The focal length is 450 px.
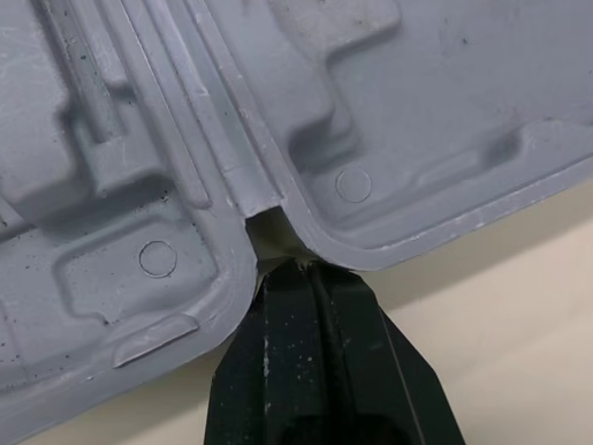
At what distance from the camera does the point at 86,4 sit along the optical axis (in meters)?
0.092

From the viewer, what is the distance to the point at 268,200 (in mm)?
84

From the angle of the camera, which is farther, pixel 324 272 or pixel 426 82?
pixel 426 82

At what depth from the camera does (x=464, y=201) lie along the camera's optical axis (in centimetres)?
8.8

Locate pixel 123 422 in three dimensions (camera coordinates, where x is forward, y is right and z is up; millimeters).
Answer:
(94, -38, -44)

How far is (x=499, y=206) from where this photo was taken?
8.6cm

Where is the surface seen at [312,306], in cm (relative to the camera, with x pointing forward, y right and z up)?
(8.0, 0.3, -1.5)

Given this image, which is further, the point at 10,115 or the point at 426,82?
the point at 426,82

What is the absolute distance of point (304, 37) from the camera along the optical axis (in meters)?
0.105

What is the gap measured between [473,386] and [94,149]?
98mm

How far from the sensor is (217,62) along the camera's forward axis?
0.292 ft

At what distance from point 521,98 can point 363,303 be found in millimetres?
71

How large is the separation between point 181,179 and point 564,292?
0.308ft

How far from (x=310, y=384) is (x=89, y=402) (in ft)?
0.127

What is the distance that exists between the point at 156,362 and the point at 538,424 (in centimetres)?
8.7

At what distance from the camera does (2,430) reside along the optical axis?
69mm

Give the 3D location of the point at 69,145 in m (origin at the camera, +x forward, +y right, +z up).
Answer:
(0.086, -0.045, 0.015)

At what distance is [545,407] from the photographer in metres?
0.104

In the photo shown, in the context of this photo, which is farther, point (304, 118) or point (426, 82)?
point (426, 82)

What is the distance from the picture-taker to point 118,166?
90 mm

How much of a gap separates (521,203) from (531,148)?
0.045 ft
